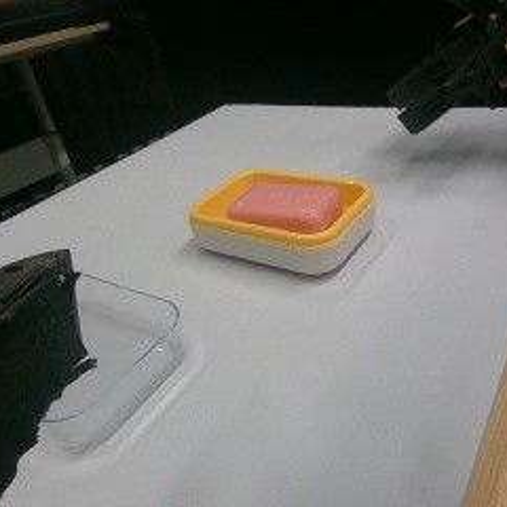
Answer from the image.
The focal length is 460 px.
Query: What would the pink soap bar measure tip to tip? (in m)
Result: approx. 0.082 m
